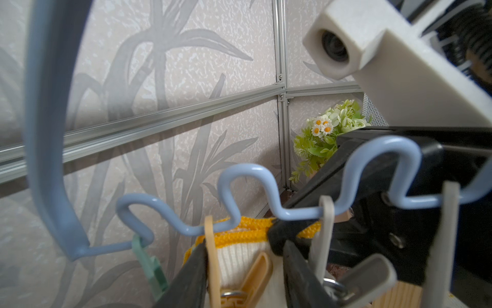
Prompt: Is the green clip right of the gripper or left of it?
Response: Left

